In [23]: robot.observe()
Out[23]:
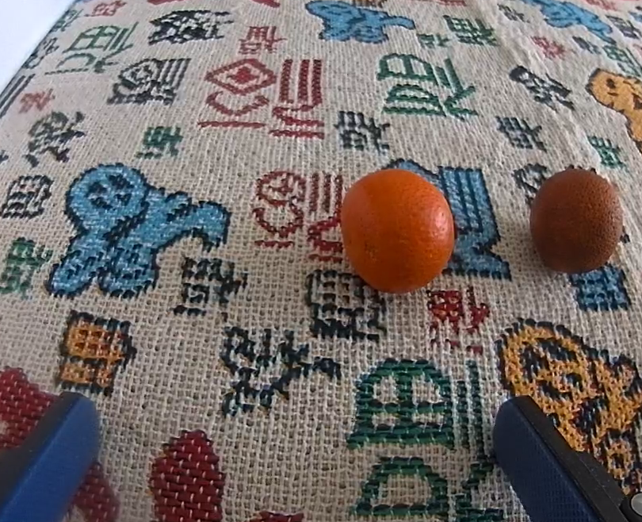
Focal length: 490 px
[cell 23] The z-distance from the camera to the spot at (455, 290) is 13.9 centimeters.
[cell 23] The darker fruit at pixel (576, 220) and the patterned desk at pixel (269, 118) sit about 11.9 centimeters from each other.
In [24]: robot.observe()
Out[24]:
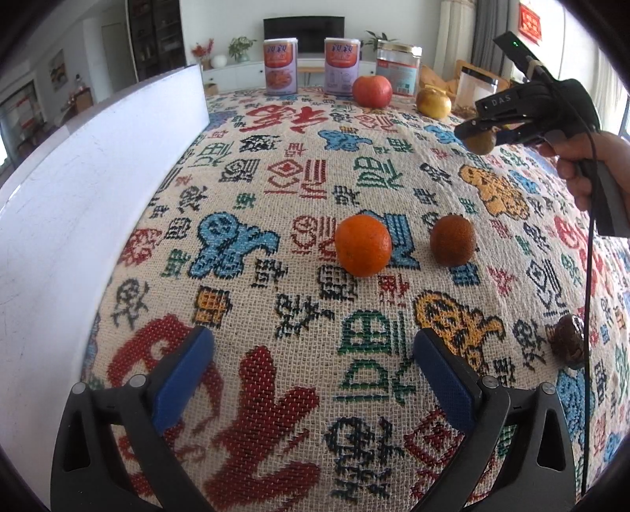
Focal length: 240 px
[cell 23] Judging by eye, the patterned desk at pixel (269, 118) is 18.7 centimeters from the camera.
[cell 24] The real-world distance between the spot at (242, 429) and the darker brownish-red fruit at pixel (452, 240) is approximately 14.6 centimeters.
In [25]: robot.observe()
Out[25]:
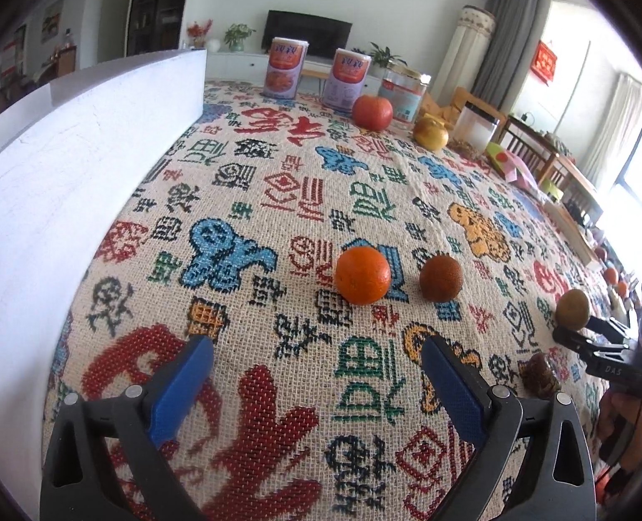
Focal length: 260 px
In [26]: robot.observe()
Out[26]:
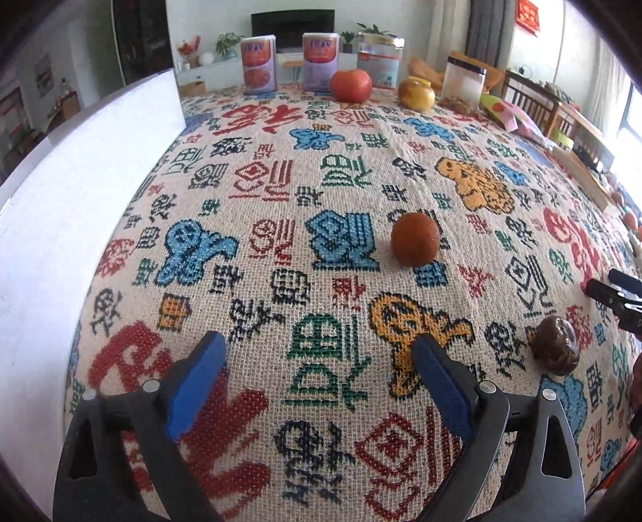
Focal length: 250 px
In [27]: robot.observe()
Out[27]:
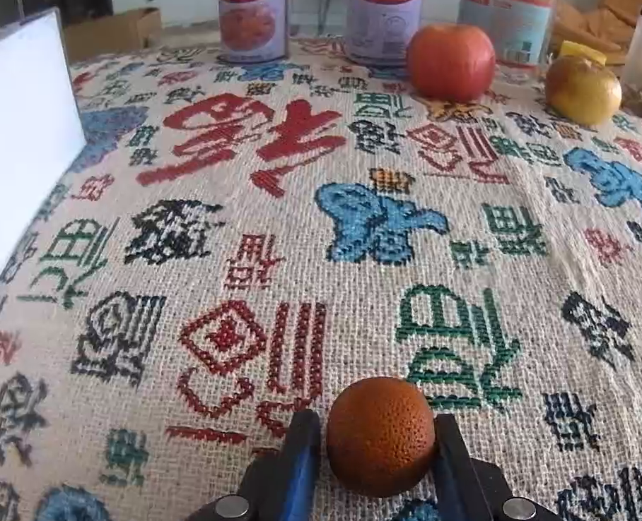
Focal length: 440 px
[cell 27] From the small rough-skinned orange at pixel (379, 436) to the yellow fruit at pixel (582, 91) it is 30.8 centimeters.
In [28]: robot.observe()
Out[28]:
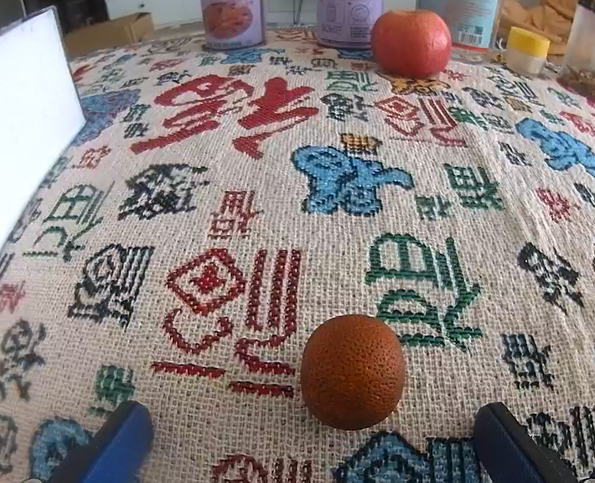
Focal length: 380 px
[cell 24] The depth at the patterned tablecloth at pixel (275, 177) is 19.7 centimeters.
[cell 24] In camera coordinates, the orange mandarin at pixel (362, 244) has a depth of 11.6 centimeters.
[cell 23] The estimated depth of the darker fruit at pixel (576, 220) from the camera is 12.9 centimeters.
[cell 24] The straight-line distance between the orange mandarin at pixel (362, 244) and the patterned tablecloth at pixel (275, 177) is 11.7 centimeters.
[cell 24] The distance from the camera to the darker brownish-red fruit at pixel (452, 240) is 12.3 centimeters.
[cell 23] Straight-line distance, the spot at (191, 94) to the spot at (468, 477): 17.8 centimeters.
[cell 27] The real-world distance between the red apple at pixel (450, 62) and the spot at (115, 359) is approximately 27.2 centimeters.
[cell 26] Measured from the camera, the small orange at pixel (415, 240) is 12.8 centimeters away.
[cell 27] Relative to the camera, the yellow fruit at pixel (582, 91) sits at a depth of 27.2 centimeters.
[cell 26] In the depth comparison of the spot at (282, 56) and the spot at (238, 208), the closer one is the spot at (238, 208).
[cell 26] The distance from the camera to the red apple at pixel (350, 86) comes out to 30.4 centimeters.
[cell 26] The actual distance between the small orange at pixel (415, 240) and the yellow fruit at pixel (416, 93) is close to 33.4 centimeters.
